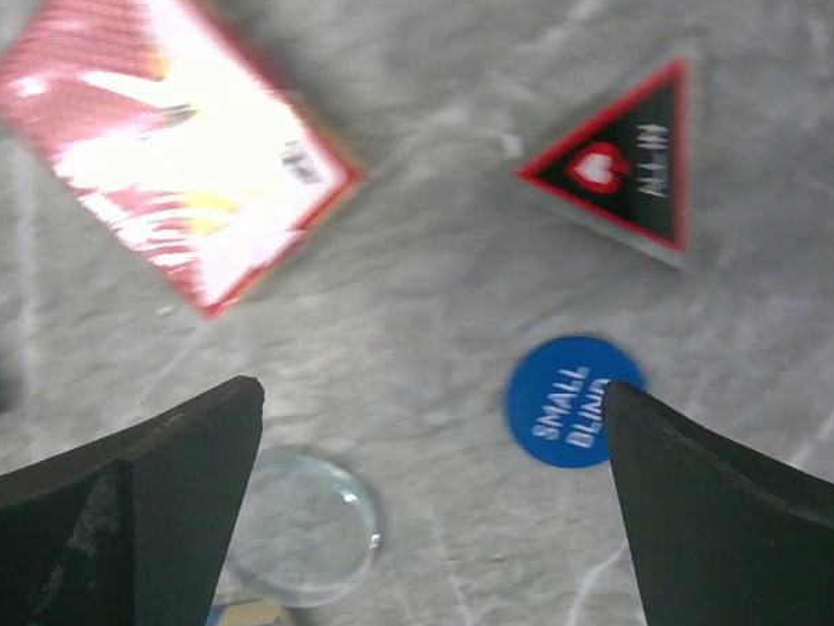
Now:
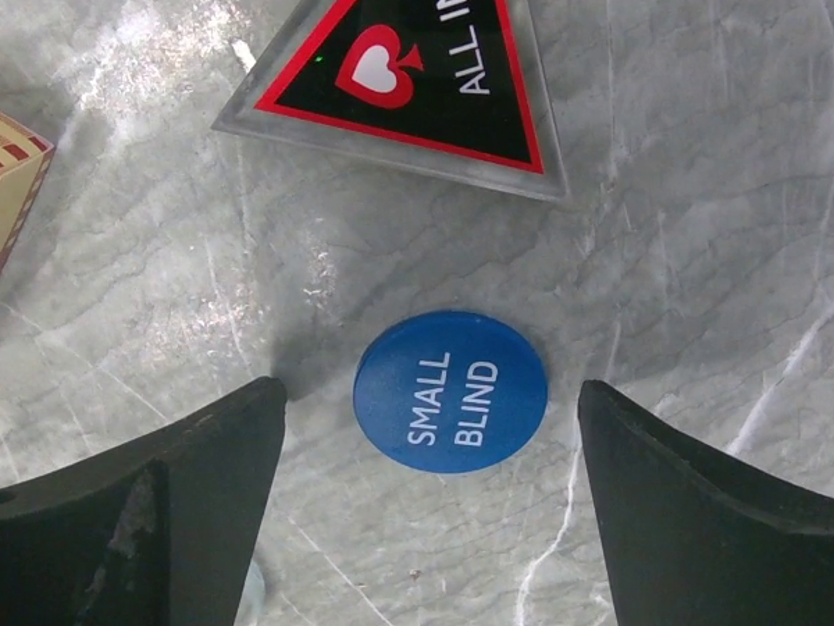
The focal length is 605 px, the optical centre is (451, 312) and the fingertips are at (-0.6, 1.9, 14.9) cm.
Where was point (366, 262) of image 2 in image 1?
[544, 291]
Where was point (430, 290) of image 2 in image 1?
[581, 320]
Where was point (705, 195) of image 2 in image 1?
[782, 291]
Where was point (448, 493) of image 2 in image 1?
[548, 487]
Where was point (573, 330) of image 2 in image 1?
[672, 371]
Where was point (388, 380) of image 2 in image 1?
[532, 380]
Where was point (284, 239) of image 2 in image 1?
[495, 264]
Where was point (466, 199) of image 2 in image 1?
[622, 263]
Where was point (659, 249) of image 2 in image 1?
[744, 323]
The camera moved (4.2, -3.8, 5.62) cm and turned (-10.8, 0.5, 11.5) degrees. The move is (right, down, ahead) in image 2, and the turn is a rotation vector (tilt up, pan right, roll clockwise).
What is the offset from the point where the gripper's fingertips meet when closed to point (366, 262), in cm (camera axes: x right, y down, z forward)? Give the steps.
Same point in image 1: (544, 291)
Lens distortion: small
With the camera's turn undone = (544, 291) rotated by (10.8, -0.5, -11.5) degrees = (523, 157)
Parallax in x = 523 - 366 = 157 px
Pixels from centre = 523 - 451 = 72 px
Depth = (focal length × move right - pixels from centre × move ahead) / parallax = (605 × 4.2 - 72 × 5.62) / 157 = (2541 - 404.64) / 157 = 2136.36 / 157 = 13.6 cm
Right of the camera = (x - centre x) × depth / focal length = (366 - 451) × 13.6 / 605 = -1.9 cm
Down from the camera = (y - centre y) × depth / focal length = (262 - 312) × 13.6 / 605 = -1.1 cm
Offset = (right, down, depth) - fingertips = (-1.9, -1.1, 13.6) - (-0.6, 1.9, 14.9) = (-1.3, -3.0, -1.3) cm
Between the fingers? no
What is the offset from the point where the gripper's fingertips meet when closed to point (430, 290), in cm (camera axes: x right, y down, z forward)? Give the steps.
Same point in image 1: (581, 320)
Lens distortion: small
With the camera's turn undone = (581, 320) rotated by (10.8, -0.5, -11.5) degrees = (565, 179)
Parallax in x = 565 - 430 = 135 px
Pixels from centre = 565 - 451 = 114 px
Depth = (focal length × move right - pixels from centre × move ahead) / parallax = (605 × 4.2 - 114 × 5.62) / 135 = (2541 - 640.68) / 135 = 1900.32 / 135 = 14.1 cm
Right of the camera = (x - centre x) × depth / focal length = (430 - 451) × 14.1 / 605 = -0.5 cm
Down from the camera = (y - centre y) × depth / focal length = (290 - 312) × 14.1 / 605 = -0.5 cm
Offset = (right, down, depth) - fingertips = (-0.5, -0.5, 14.1) - (-0.6, 1.9, 14.9) = (0.1, -2.4, -0.8) cm
Between the fingers? no
